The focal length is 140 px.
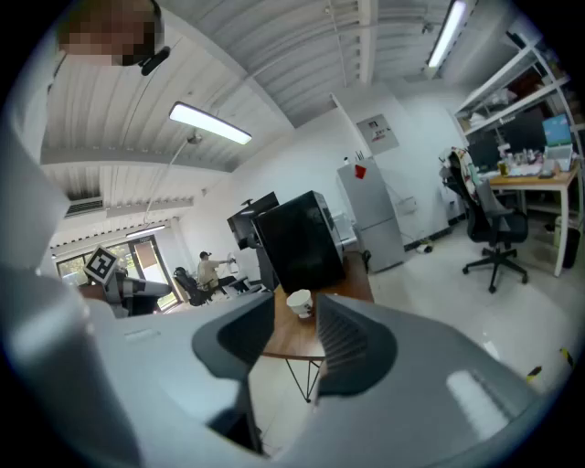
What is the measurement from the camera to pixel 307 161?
7.415ft

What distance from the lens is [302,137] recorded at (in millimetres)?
2229

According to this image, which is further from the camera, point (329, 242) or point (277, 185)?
point (277, 185)

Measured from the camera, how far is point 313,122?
2.106 metres

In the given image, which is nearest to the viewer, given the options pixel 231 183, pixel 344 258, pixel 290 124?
pixel 344 258

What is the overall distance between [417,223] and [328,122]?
7.201ft

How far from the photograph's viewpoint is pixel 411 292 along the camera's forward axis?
1060 mm

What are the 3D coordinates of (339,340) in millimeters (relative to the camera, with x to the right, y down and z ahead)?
(30, 76, 75)

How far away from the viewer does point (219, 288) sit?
100.84 inches

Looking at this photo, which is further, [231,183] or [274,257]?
[231,183]

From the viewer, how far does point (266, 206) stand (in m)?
2.299

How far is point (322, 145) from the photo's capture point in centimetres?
212.0

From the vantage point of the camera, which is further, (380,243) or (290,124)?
(290,124)

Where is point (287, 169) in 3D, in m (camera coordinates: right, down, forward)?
(-0.131, -1.092, 2.422)

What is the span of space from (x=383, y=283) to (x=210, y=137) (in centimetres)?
333.2

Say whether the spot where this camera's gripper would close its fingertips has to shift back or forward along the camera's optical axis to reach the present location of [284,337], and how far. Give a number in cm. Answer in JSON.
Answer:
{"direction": "forward", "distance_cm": 32.9}

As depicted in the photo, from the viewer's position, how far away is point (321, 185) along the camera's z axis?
224.3 cm

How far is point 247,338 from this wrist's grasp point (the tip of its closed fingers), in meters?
0.046

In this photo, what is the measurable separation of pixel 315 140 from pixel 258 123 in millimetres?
1032

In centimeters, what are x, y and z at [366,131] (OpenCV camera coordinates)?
(108.9, -148.1, 168.9)

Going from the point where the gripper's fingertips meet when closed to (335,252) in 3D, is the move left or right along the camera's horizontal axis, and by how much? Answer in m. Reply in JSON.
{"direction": "right", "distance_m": 0.203}

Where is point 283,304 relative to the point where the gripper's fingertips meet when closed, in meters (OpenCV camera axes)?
(-0.050, 0.354, 0.566)

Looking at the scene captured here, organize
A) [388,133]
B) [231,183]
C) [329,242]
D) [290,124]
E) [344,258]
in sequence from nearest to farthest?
[329,242]
[344,258]
[388,133]
[290,124]
[231,183]

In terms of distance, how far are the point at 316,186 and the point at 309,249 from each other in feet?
6.007

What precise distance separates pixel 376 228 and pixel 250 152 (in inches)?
110.74

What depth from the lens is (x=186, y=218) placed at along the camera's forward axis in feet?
13.000

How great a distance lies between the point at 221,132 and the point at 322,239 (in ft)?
5.986
